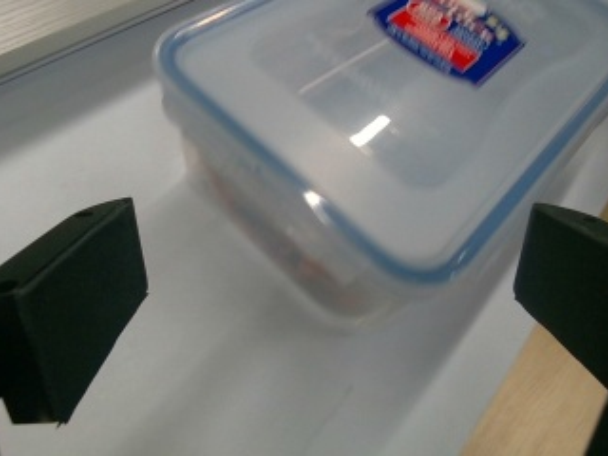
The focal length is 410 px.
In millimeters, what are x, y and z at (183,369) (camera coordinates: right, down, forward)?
(-44, 52, 151)

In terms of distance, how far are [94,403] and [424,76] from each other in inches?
6.52

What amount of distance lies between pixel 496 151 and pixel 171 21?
0.655 feet

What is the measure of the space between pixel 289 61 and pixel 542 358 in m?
0.163

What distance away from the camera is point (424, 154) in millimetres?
137

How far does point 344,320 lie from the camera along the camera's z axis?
17.1 cm

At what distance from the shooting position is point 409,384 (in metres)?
0.162

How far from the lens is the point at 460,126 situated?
0.145 m

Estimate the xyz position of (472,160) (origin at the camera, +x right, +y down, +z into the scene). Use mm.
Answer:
(57, -23, 139)

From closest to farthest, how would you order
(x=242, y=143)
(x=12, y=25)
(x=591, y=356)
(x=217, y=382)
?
(x=591, y=356)
(x=242, y=143)
(x=217, y=382)
(x=12, y=25)

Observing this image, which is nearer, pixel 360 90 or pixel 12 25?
pixel 360 90

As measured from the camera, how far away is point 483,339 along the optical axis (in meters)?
0.177

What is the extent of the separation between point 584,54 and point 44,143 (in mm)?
241

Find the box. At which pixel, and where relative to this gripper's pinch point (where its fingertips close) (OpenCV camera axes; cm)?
[403, 143], offset (2.4, -3.0, 2.6)

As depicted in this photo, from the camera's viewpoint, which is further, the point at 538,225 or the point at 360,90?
the point at 360,90

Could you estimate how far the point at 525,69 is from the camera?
0.163m

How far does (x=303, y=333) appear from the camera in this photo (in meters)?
0.165

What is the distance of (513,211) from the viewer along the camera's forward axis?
0.132 m
